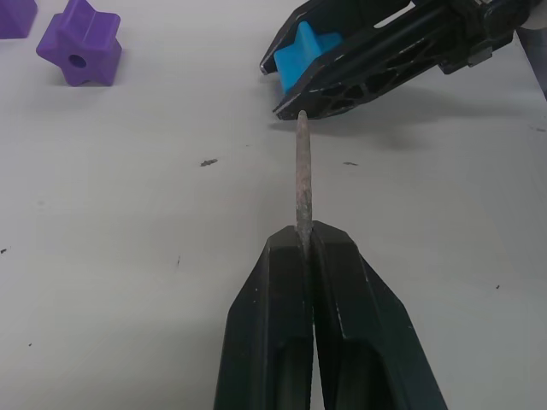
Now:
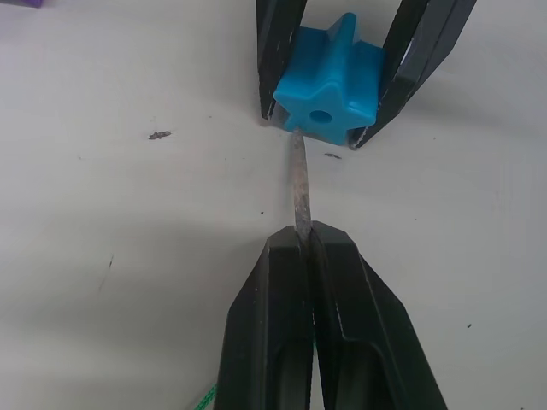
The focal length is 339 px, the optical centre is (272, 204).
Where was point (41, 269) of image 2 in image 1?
[131, 278]
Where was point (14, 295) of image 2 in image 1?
[109, 301]
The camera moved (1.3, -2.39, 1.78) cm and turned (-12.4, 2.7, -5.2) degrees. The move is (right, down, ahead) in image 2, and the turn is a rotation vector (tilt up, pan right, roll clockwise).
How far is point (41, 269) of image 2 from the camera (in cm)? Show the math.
Same point in image 1: (131, 278)
Lens distortion: small
Without the rotation = (131, 278) rotated by (12.4, -2.7, 5.2) degrees = (112, 191)
Parallax in y = 191 − 269 = -78 px
Pixels from centre = 191 − 204 = -13 px
Depth = (focal length × move down − pixels from centre × move ahead) ÷ parallax = (339 × (-2.39) − (-13) × 1.78) ÷ (-78) = (-810.21 − (-23.14)) ÷ (-78) = -787.07 ÷ (-78) = 10.1 cm
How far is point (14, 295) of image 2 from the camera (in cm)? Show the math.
Same point in image 1: (109, 301)
Lens distortion: small
Without the rotation = (109, 301) rotated by (12.4, -2.7, 5.2) degrees = (90, 211)
Parallax in y = 211 − 295 = -84 px
Pixels from centre = 211 − 204 = 7 px
Depth = (focal length × move down − pixels from centre × move ahead) ÷ parallax = (339 × (-2.39) − 7 × 1.78) ÷ (-84) = (-810.21 − 12.46) ÷ (-84) = -822.67 ÷ (-84) = 9.8 cm
